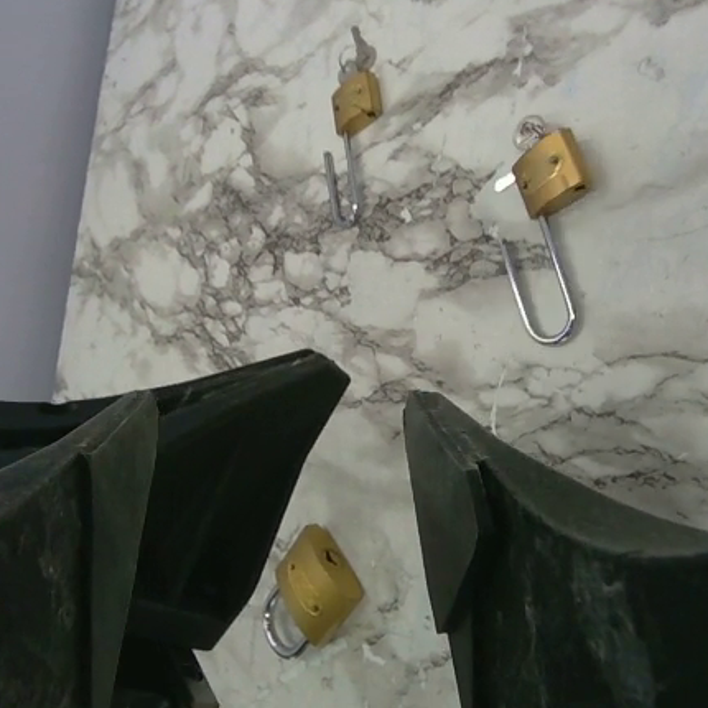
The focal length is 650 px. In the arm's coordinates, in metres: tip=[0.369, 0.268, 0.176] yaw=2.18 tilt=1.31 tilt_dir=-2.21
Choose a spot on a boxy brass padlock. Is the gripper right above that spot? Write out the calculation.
Boxy brass padlock: pixel (316, 583)
Going straight down, the gripper lands at: (599, 440)
Error right in the picture ≈ -0.149 m
Error up in the picture ≈ -0.061 m
Picture right, in the arm's axes = (cos(yaw), sin(yaw)) = (cos(2.18), sin(2.18)) = (-0.572, 0.820)
Picture up, in the arm's axes = (-sin(yaw), cos(yaw)) = (-0.820, -0.572)
Move = error right * picture right + error up * picture up = -0.149 * (-0.572, 0.820) + (-0.061) * (-0.820, -0.572) = (0.135, -0.087) m
New position = tip + move = (0.369, 0.268) + (0.135, -0.087) = (0.504, 0.181) m
Length of the move = sqrt(0.135^2 + (-0.087)^2) = 0.161 m
Lined up (within 0.02 m)? 0.161 >= 0.02, so no
